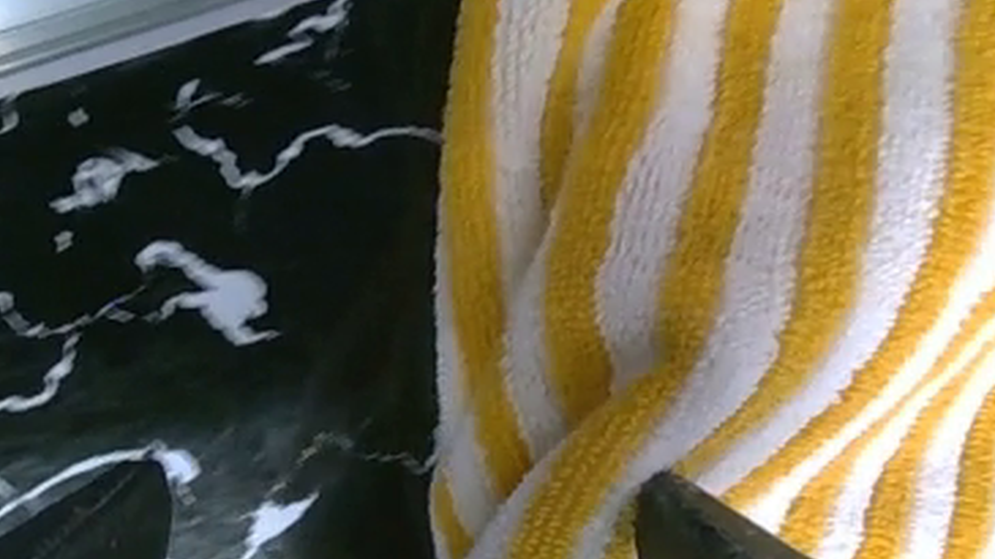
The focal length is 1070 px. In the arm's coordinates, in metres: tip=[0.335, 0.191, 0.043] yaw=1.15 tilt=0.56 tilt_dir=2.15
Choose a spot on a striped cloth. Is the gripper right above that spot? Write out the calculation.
Striped cloth: at (860, 194)
Where the gripper would land: (340, 406)
Error right in the picture ≈ 0.057 m
Error up in the picture ≈ 0.044 m
Picture right, in the arm's axes = (cos(yaw), sin(yaw)) = (cos(1.15), sin(1.15)) = (0.408, 0.913)
Picture up, in the arm's axes = (-sin(yaw), cos(yaw)) = (-0.913, 0.408)
Move = error right × picture right + error up × picture up = 0.057 × (0.408, 0.913) + 0.044 × (-0.913, 0.408) = (-0.017, 0.070) m
Target = tip + move = (0.335, 0.191) + (-0.017, 0.070) = (0.318, 0.261) m
Distance to move = √((-0.017)² + 0.070²) = 0.072 m
Lined up (within 0.02 m)? 0.072 ≥ 0.02, so no
